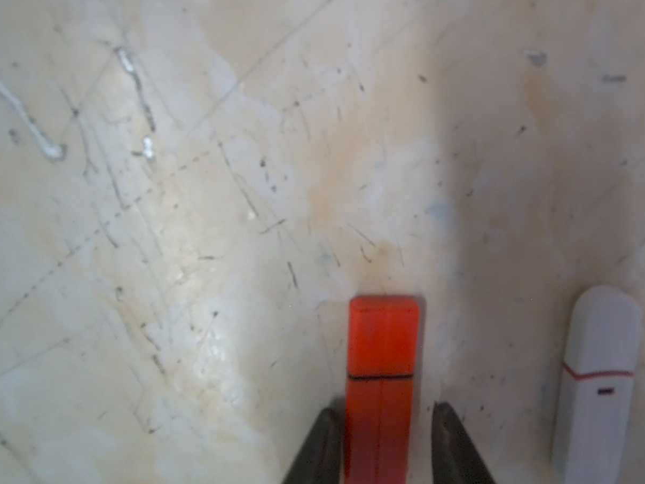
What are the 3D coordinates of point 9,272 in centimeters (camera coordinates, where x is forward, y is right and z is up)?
(9.3, -6.8, -0.6)

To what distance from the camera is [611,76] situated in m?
0.076

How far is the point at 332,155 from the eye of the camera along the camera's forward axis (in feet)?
0.276

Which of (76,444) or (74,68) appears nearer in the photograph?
(74,68)

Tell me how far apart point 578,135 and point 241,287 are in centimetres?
9.1

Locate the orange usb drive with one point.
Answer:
(380,406)

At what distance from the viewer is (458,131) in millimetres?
81

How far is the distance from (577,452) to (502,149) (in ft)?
0.279

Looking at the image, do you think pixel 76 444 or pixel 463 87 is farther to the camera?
pixel 76 444

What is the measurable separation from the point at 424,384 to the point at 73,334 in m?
0.087

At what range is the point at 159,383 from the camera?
3.90 inches

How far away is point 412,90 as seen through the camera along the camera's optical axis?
0.262 ft

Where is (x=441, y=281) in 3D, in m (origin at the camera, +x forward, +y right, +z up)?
(0.091, 0.032, -0.010)

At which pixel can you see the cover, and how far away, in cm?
(384, 337), 8.8 cm

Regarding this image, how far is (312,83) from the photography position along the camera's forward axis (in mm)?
81

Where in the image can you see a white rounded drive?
(596, 390)

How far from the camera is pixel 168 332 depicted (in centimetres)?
9.6

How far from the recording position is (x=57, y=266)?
0.093 metres

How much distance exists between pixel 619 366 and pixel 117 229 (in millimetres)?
131
